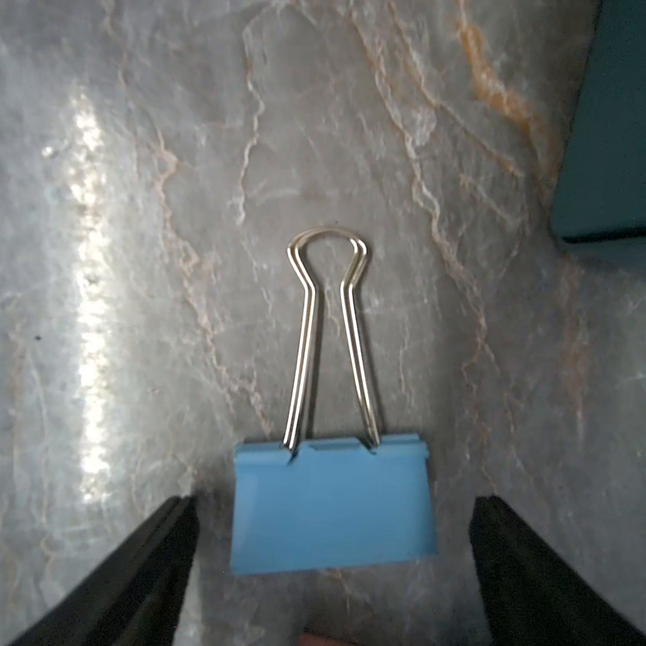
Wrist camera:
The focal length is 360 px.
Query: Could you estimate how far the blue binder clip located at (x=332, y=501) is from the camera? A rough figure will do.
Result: 4 inches
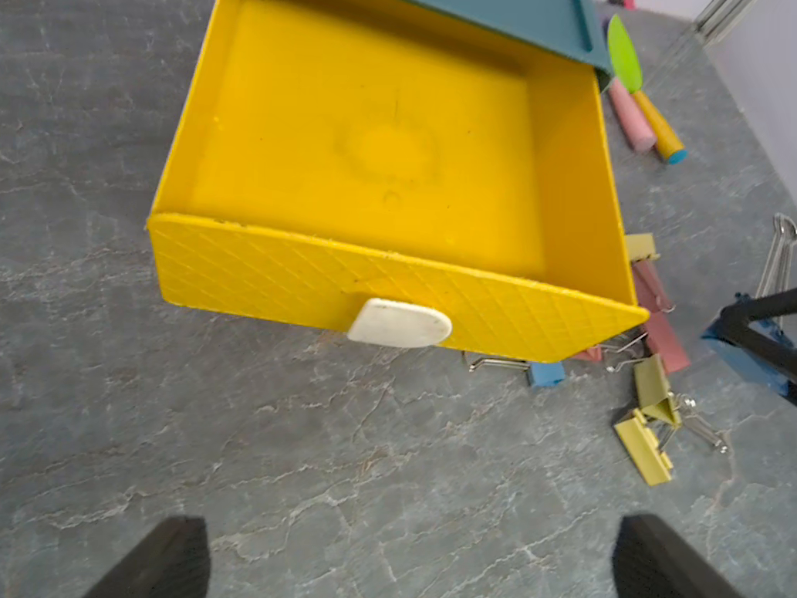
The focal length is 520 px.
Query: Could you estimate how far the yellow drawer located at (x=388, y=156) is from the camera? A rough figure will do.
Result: 10 inches
